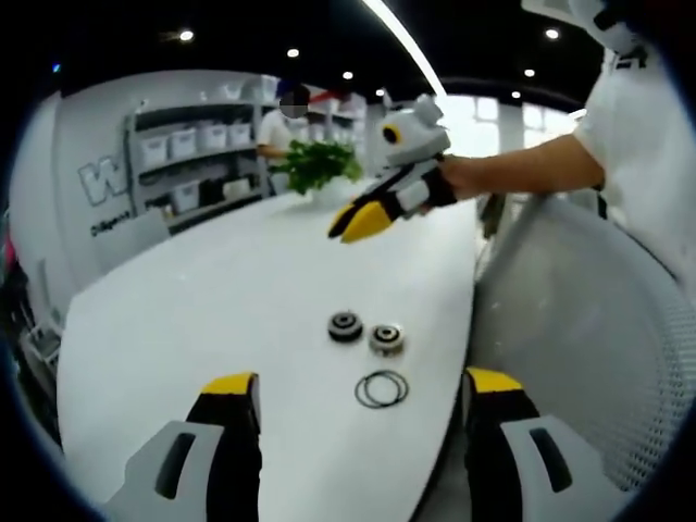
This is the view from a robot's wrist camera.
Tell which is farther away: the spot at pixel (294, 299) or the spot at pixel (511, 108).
The spot at pixel (511, 108)

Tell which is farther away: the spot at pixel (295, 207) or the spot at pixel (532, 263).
The spot at pixel (295, 207)

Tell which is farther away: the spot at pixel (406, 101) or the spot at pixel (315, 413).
The spot at pixel (406, 101)

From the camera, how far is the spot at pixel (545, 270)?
21.1 centimeters

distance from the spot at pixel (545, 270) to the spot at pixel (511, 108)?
536.3 centimeters

